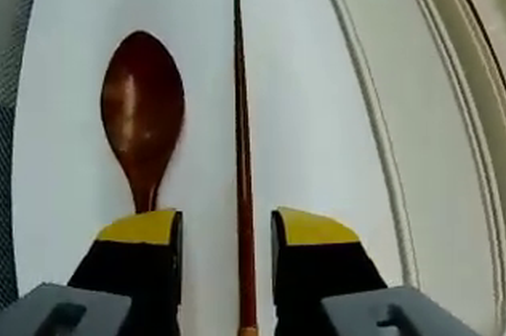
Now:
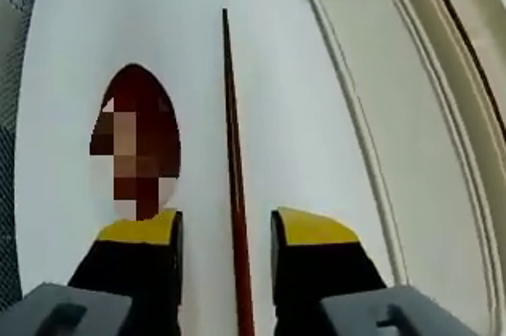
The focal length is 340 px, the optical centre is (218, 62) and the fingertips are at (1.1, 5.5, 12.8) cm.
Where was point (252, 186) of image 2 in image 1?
[260, 168]
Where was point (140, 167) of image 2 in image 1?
[143, 142]
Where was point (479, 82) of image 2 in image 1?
[493, 67]
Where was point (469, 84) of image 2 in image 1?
[483, 69]
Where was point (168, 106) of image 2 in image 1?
[175, 74]
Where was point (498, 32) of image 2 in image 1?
out of view
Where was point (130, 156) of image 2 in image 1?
[134, 129]
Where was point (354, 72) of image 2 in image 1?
[368, 52]
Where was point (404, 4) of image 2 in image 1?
out of view
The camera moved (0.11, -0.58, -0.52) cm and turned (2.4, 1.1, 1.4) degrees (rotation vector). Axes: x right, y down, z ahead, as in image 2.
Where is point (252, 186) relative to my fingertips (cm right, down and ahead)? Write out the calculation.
Match in image 1: (260, 168)
Lens distortion: small
With the camera's turn undone = (260, 168) rotated by (-2.4, -1.1, -1.4) degrees = (257, 183)
Shift in x = 257 − 252 = 5 px, too small to triangulate
Estimated depth ≈ 14.7 cm
Right of the camera ≈ 1.6 cm
Down from the camera ≈ 5.7 cm
Offset = (right, down, depth) − fingertips = (1.6, 5.7, 14.7) − (1.1, 5.5, 12.8) = (0.5, 0.2, 1.9) cm
Would closing now pinch that exact spot? no
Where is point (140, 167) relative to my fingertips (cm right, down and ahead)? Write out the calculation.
Match in image 1: (143, 142)
Lens distortion: small
With the camera's turn undone = (143, 142) rotated by (-2.4, -1.1, -1.4) degrees = (137, 160)
Shift in y = 160 − 167 = -7 px, too small to triangulate
Estimated depth ≈ 14.6 cm
Right of the camera ≈ -3.6 cm
Down from the camera ≈ 4.8 cm
Offset = (right, down, depth) − fingertips = (-3.6, 4.8, 14.6) − (1.1, 5.5, 12.8) = (-4.7, -0.7, 1.8) cm
Would closing now pinch that exact spot? no
